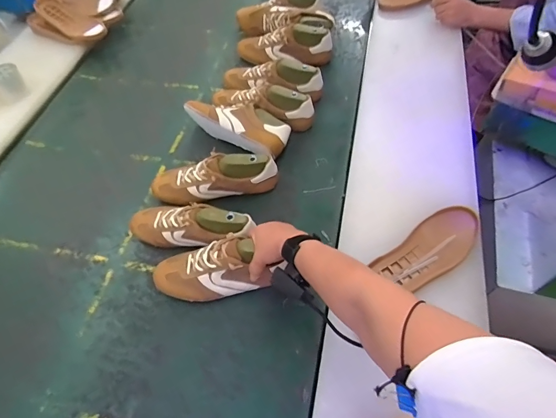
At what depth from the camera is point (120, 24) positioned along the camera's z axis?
1.24 metres

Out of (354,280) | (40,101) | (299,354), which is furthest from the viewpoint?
(40,101)

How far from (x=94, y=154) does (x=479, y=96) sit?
3.638 ft

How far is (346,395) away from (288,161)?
0.52 meters

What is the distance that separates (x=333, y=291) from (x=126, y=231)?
0.52 meters

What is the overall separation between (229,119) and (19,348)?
0.61 metres

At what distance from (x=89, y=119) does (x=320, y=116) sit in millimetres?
632

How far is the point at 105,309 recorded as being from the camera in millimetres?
685

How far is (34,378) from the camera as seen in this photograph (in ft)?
2.07

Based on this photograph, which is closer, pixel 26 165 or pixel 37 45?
pixel 26 165

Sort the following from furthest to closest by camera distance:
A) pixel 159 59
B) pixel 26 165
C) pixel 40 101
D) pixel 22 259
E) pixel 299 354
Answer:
pixel 159 59
pixel 40 101
pixel 26 165
pixel 22 259
pixel 299 354

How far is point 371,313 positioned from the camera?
14.47 inches

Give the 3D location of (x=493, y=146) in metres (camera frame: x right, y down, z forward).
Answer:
(0.527, -0.152, 0.884)

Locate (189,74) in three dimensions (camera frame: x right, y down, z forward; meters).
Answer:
(-0.264, -0.402, 1.082)

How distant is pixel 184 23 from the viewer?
1225mm

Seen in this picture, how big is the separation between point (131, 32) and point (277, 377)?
115.8 cm

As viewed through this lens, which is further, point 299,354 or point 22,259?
point 22,259

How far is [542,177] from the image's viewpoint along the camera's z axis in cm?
80.9

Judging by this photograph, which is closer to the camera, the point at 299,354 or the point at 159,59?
the point at 299,354

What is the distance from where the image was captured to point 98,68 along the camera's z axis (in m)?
1.12

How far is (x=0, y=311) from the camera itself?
0.70 m

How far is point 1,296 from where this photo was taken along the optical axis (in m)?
0.72

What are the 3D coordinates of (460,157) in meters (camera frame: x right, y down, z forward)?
(0.434, -0.123, 0.860)
